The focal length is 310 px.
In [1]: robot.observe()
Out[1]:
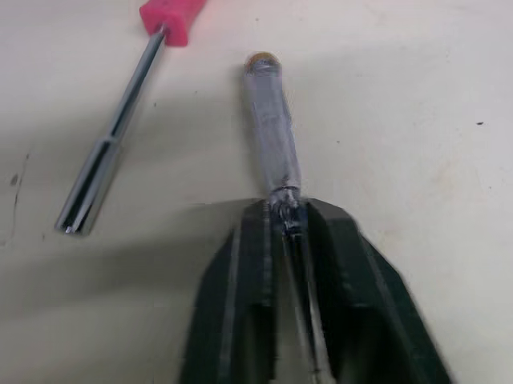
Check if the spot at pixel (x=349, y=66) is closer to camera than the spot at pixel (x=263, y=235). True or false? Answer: False.
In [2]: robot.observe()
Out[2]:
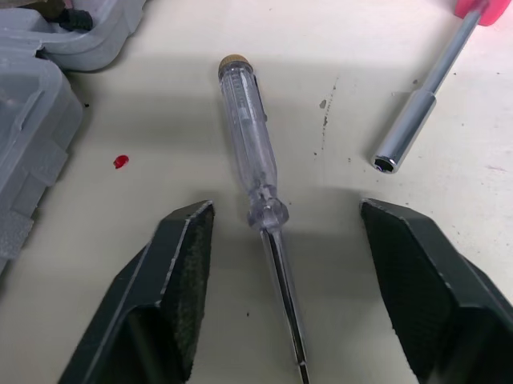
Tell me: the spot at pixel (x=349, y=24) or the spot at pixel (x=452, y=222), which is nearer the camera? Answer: The spot at pixel (x=452, y=222).
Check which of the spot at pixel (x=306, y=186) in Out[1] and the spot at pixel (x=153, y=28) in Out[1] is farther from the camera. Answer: The spot at pixel (x=153, y=28) in Out[1].
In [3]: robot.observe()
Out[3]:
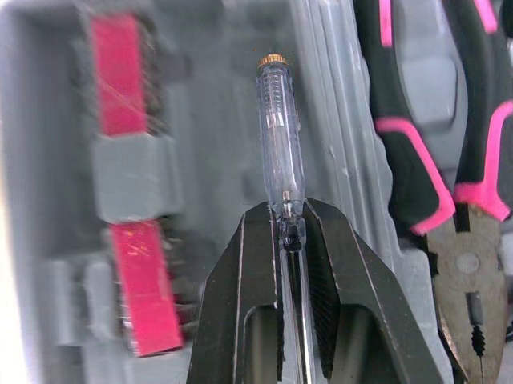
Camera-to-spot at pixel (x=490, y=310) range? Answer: ~10.4 centimeters.
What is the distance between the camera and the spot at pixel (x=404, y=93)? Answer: ~11.6 centimeters.
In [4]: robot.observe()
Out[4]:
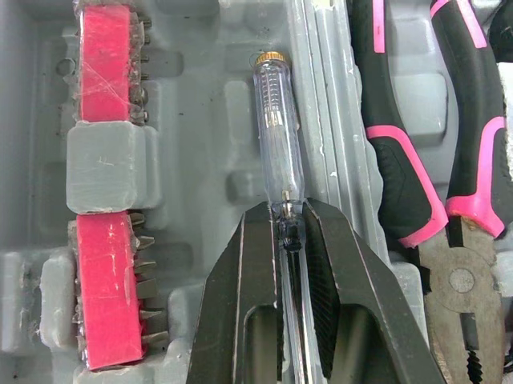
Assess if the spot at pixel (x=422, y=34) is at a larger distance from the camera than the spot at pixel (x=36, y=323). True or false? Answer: True.
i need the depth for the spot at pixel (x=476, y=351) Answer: ~9.8 centimeters.
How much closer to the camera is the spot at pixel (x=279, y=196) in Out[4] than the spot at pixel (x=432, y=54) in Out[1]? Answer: 3.6 centimeters.
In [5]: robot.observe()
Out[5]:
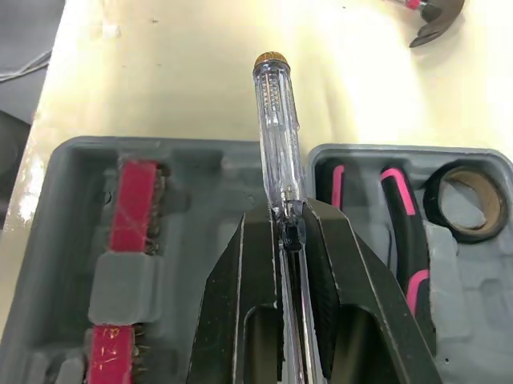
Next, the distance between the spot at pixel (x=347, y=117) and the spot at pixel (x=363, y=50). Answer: ~5.7 centimeters.
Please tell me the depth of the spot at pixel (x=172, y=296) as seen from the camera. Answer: ~14.7 centimeters.
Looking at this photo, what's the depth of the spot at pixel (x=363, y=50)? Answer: ~21.5 centimeters.
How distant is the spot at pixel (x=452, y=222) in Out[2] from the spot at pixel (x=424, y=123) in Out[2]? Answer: ~3.6 centimeters.
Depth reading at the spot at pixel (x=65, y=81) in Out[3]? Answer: ~11.8 centimeters.
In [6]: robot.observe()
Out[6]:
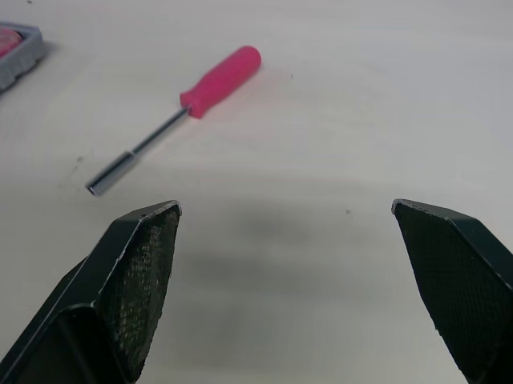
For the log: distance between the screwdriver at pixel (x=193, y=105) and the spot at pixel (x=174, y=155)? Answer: ~4.3 centimeters.
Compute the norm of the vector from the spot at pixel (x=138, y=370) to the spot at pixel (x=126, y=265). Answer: ~2.4 centimeters.
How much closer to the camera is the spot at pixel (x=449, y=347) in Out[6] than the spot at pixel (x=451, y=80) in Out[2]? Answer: 4.9 centimeters.
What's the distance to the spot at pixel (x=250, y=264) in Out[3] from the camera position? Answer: ~6.5 centimeters.
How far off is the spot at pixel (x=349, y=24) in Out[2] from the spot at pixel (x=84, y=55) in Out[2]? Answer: ~11.2 centimeters.
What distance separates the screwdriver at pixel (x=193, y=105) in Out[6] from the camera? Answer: ~23.3 centimeters.
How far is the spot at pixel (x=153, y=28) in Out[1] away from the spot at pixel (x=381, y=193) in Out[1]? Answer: ~11.1 centimeters.
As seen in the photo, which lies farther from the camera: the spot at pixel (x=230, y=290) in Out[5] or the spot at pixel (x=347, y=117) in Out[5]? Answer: The spot at pixel (x=347, y=117) in Out[5].
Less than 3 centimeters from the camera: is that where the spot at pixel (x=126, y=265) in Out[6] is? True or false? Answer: False.
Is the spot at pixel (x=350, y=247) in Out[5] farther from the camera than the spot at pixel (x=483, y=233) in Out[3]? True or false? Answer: False.
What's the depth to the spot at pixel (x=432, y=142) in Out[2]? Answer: ~11.2 centimeters.
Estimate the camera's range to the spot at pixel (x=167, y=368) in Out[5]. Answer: ~13.5 centimeters.
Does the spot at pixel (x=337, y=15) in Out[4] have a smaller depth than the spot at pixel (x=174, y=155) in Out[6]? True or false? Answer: True.
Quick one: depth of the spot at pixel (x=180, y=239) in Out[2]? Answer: ~7.0 centimeters.
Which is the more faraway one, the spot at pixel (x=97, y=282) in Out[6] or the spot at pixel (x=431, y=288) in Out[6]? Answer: The spot at pixel (x=431, y=288) in Out[6].
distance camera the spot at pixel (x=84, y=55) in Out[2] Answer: ~12.0 centimeters.
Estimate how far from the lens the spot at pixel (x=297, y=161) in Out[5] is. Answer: ~9.7 centimeters.
